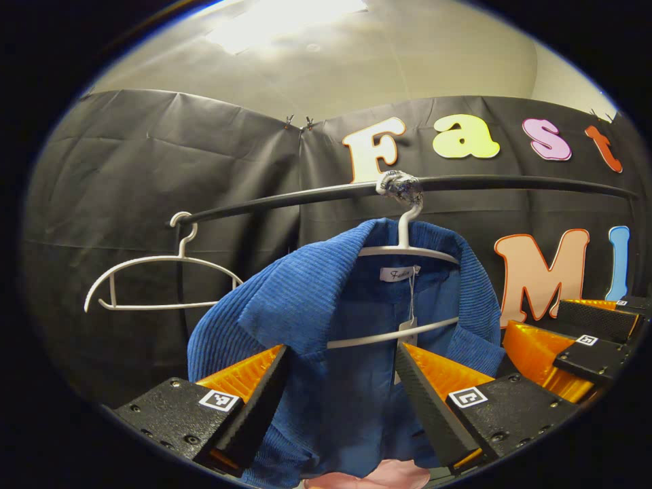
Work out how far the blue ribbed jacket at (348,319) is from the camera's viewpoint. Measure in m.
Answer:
Approximately 0.185 m
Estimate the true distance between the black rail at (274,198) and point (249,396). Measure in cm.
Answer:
Approximately 23.3 cm
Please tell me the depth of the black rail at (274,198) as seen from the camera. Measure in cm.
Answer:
Approximately 25.4 cm
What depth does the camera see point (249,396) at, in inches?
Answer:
Approximately 2.7 in
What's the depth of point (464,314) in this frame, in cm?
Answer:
Approximately 17.4 cm
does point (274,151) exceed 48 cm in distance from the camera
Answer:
Yes
